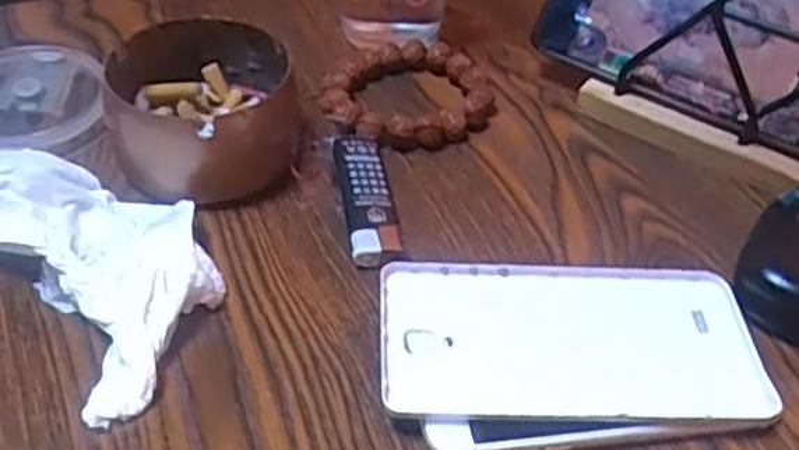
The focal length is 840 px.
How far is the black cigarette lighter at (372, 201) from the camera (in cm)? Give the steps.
Edge pixels: (354, 135), (380, 266)
Actual span ≈ 6.1 cm
Span in the image = √((380 - 354)² + (266 - 135)²) = 134 px
Depth = focal length × actual span / span in the image = 840 × 6.1 / 134 = 38.2 cm
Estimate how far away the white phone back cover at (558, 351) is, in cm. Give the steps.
Edge pixels: (380, 341), (759, 351)
Actual span ≈ 14.8 cm
Span in the image = √((759 - 380)² + (351 - 341)²) = 379 px
Depth = focal length × actual span / span in the image = 840 × 14.8 / 379 = 32.8 cm
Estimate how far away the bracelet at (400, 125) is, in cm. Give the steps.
Edge pixels: (321, 109), (489, 86)
Actual span ≈ 9.0 cm
Span in the image = √((489 - 321)² + (109 - 86)²) = 170 px
Depth = focal length × actual span / span in the image = 840 × 9.0 / 170 = 44.5 cm
